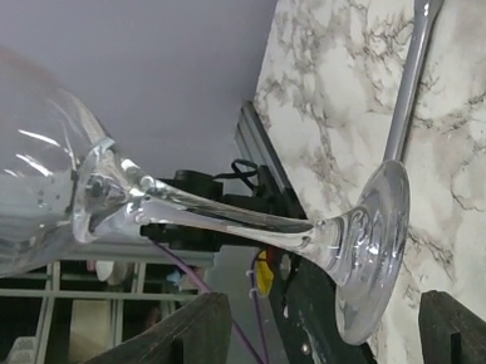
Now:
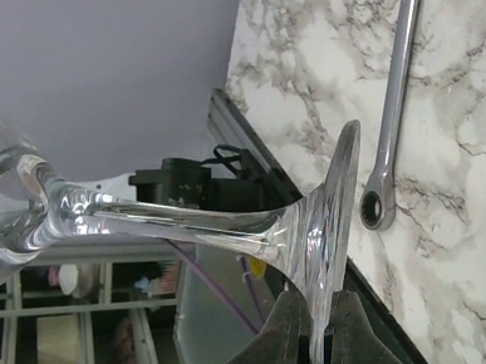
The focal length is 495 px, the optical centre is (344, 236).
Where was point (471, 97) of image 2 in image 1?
[469, 147]
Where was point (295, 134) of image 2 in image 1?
[308, 158]
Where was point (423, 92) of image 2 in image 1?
[425, 134]
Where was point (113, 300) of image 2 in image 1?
[145, 291]
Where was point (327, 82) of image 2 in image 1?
[340, 110]
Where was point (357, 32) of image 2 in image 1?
[371, 63]
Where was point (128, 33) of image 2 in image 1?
[164, 42]
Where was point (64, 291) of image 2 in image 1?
[100, 277]
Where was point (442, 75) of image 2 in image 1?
[444, 120]
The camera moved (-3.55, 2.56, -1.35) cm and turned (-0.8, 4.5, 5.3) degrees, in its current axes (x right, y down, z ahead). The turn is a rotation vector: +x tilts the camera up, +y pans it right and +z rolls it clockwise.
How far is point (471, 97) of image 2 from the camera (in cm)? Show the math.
Match in image 1: (469, 147)
Lens distortion: small
With the camera's turn undone = (469, 147) rotated by (0.8, -4.5, -5.3) degrees = (420, 132)
Disparity in x = 420 - 471 = -51 px
Pixels from centre = 420 - 344 = 76 px
Depth = (focal length * move right - pixels from centre * move ahead) / disparity = (495 * (-3.55) - 76 * (-1.35)) / (-51) = (-1757.25 - (-102.6)) / (-51) = -1654.65 / (-51) = 32.4 cm
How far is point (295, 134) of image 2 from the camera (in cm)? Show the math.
Match in image 1: (308, 158)
Lens distortion: small
With the camera's turn undone = (308, 158) rotated by (0.8, -4.5, -5.3) degrees = (261, 156)
Disparity in x = 261 - 295 = -34 px
Pixels from centre = 261 - 344 = -83 px
Depth = (focal length * move right - pixels from centre * move ahead) / disparity = (495 * (-3.55) - (-83) * (-1.35)) / (-34) = (-1757.25 - 112.05) / (-34) = -1869.3 / (-34) = 55.0 cm
